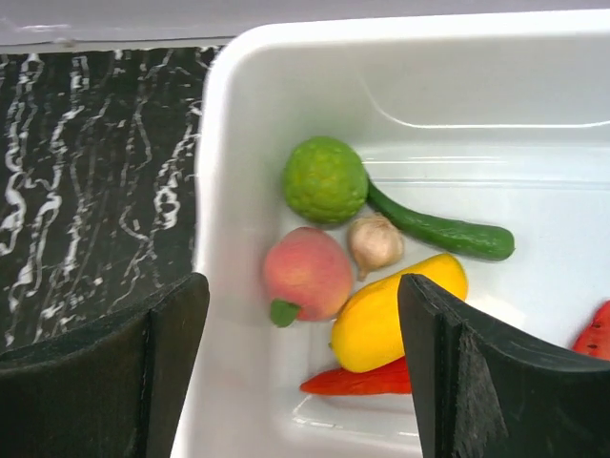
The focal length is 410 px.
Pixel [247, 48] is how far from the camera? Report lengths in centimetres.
I'd say 26.6cm.
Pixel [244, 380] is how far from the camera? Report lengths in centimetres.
I'd say 29.3cm.
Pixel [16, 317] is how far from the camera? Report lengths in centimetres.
I'd say 41.3cm.
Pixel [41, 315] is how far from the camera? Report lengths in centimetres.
I'd say 40.9cm.
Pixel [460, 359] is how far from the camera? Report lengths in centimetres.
I'd say 8.6cm.
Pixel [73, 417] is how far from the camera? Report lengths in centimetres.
I'd say 6.9cm.
